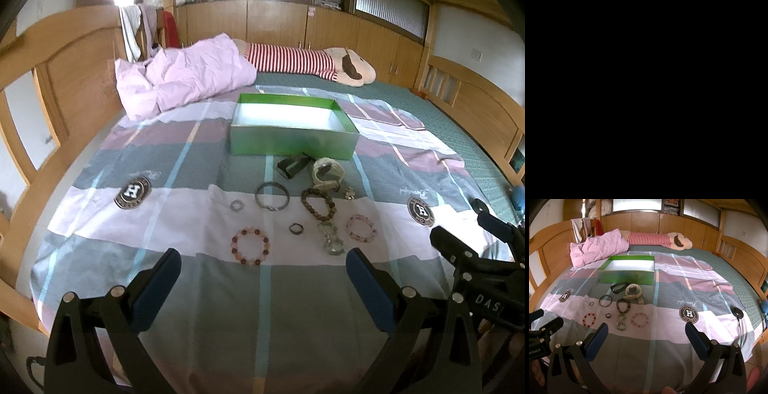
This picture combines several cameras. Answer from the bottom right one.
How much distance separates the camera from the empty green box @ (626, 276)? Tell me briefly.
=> Roughly 39.3 centimeters from the viewpoint.
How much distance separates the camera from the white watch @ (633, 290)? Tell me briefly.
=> Roughly 38.2 centimeters from the viewpoint.
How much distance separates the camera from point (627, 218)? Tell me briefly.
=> Roughly 91.2 centimeters from the viewpoint.
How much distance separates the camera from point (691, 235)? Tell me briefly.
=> Roughly 105.4 centimeters from the viewpoint.
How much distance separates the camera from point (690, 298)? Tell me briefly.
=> Roughly 35.9 centimeters from the viewpoint.
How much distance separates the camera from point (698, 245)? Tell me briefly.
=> Roughly 116.3 centimeters from the viewpoint.
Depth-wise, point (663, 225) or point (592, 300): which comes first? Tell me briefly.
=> The nearer one is point (592, 300).
